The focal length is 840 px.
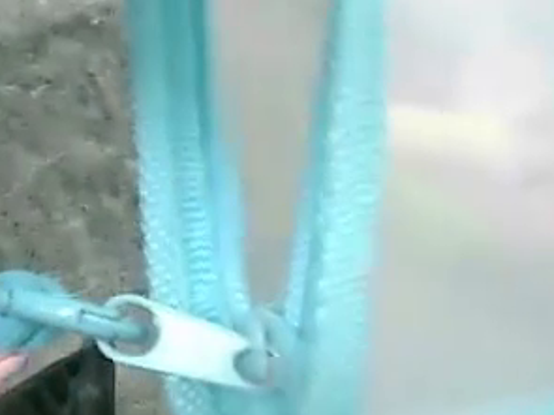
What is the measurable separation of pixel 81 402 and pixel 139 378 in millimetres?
100

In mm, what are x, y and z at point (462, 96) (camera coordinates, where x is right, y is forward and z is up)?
(56, 265, 33)

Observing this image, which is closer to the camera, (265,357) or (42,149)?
(265,357)

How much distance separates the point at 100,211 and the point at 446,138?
106 millimetres

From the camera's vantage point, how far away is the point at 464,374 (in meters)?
0.25

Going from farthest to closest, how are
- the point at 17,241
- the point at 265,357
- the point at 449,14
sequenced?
1. the point at 449,14
2. the point at 17,241
3. the point at 265,357

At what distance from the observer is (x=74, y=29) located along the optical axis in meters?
0.22

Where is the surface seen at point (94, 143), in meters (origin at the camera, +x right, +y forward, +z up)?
(-0.048, 0.220, 0.017)

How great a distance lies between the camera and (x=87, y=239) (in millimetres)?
214

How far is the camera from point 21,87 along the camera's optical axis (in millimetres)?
214

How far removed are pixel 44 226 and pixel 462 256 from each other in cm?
12.3

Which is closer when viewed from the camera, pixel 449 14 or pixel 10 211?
pixel 10 211

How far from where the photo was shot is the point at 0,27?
214 mm

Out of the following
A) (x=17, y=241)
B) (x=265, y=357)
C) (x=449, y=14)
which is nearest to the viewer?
(x=265, y=357)

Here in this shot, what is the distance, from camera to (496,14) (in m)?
0.28

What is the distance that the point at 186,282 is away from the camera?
0.14m

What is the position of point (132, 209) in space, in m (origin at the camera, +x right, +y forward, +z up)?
(-0.038, 0.221, 0.000)

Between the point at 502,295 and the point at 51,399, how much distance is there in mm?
179

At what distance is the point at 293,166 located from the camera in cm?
22.6

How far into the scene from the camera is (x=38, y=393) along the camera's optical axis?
0.369 ft

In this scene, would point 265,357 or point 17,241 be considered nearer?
point 265,357

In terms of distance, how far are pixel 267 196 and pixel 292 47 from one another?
45 millimetres

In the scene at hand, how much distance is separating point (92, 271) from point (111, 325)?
9.8 cm
